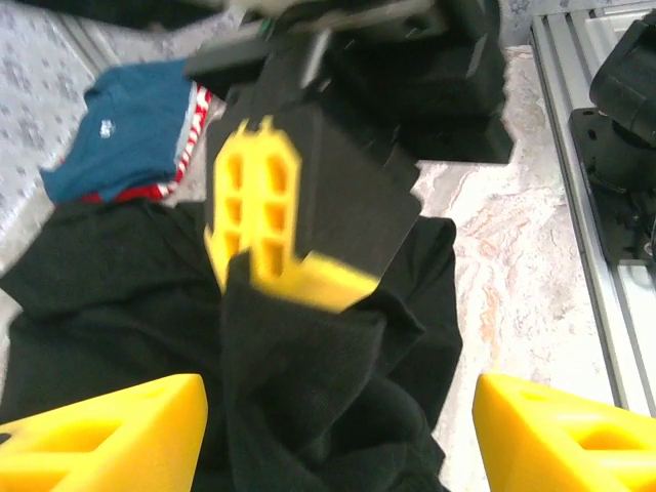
In this photo, of point (273, 288) and point (572, 356), the more distant one is point (572, 356).
The estimated distance from point (607, 367) to point (419, 59) is 12.1 inches.
Relative to the camera, point (112, 358) sits at a depth of 15.0 inches.
The distance between the camera and point (79, 368) comes out to 14.9 inches.
From the camera's viewpoint, the farther of point (607, 367) and point (419, 59) is point (607, 367).
Point (252, 253) is at a depth of 4.6 inches.
